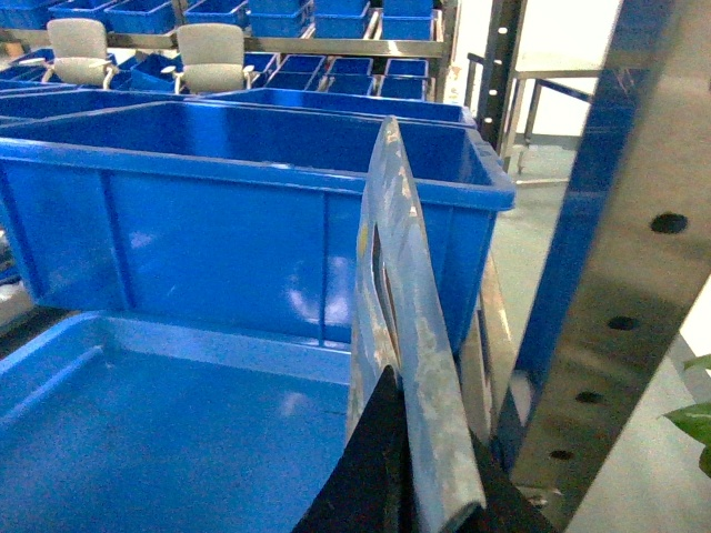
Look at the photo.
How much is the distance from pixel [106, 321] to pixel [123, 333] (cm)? About 1.9 cm, straight-line.
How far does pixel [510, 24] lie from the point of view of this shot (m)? Maybe 0.728 m.
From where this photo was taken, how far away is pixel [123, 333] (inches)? Maybe 16.2 in.
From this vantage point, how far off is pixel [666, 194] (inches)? It's roughly 6.7 in from the lens.
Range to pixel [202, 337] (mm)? It's 398 mm away.
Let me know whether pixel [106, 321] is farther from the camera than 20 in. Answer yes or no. No.
